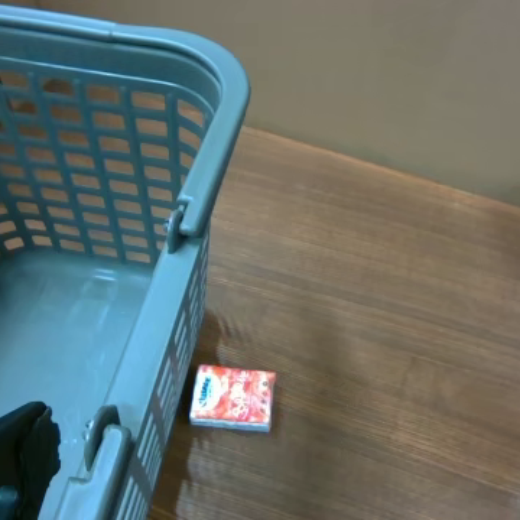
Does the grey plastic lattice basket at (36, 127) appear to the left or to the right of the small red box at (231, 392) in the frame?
Left
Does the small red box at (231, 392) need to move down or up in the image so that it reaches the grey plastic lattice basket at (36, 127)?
Up
